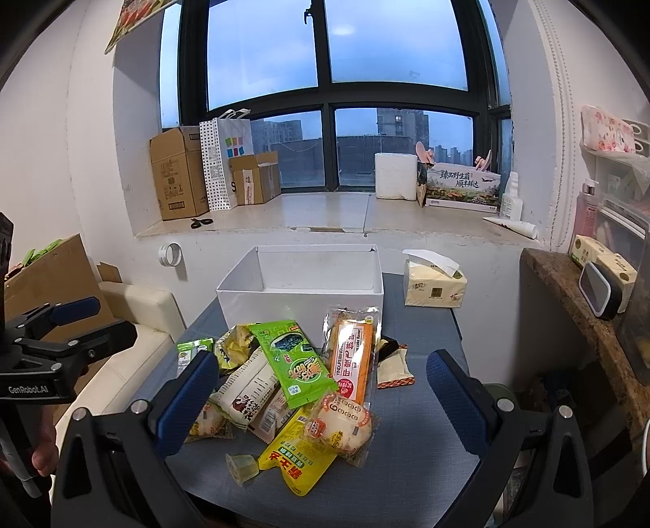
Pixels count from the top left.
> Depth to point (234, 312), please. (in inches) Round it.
I'd estimate 17in.
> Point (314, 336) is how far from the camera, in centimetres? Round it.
The depth is 43cm.
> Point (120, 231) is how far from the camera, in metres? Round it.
Depth: 0.81m.
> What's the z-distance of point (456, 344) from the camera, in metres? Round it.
0.41m from the camera.
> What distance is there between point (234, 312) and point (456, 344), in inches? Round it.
Close to 16in.
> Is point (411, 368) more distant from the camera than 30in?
no
